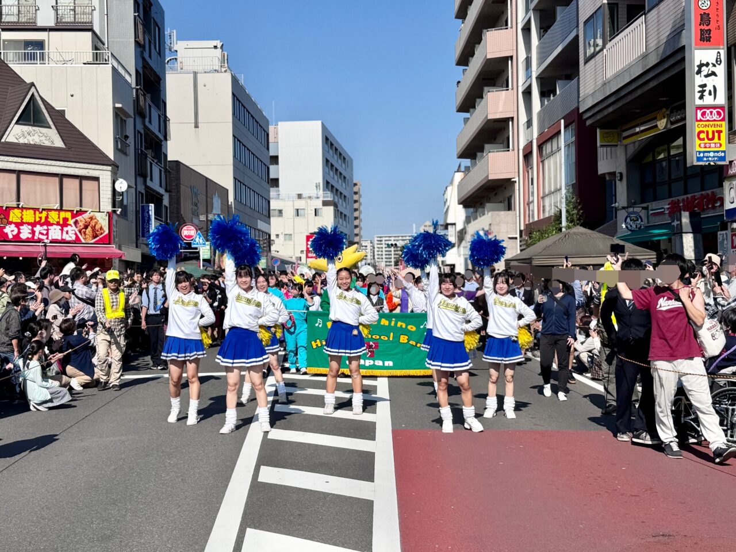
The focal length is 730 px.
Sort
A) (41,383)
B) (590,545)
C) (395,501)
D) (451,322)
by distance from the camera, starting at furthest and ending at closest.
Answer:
(41,383), (451,322), (395,501), (590,545)

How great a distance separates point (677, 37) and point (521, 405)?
11.1 m

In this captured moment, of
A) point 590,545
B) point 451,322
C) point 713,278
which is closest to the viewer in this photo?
point 590,545

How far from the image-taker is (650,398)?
8.05m

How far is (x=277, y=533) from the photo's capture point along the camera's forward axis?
5215 millimetres

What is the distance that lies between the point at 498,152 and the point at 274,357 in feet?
96.9

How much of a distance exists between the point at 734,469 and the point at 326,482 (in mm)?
3905

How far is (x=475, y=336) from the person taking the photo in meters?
9.91

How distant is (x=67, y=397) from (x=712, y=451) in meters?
8.42

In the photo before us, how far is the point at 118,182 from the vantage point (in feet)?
100

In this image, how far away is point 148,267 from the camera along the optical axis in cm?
3794

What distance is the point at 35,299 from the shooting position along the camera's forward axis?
13219 mm

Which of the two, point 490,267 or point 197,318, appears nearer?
point 197,318

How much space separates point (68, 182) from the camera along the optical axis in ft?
95.3

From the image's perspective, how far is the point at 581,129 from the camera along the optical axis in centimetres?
2769

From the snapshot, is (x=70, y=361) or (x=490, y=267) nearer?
(x=70, y=361)

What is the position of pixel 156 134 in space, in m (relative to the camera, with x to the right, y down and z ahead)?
(-11.77, -7.86, 40.72)

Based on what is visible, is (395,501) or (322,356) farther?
(322,356)

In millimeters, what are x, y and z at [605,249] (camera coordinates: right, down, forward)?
(5312, -585, 16328)

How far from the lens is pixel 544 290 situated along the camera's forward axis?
40.2 feet

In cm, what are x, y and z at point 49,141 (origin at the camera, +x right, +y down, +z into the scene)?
(-1258, -532, 2883)

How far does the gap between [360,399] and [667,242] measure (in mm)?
15410

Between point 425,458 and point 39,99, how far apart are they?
2670 cm
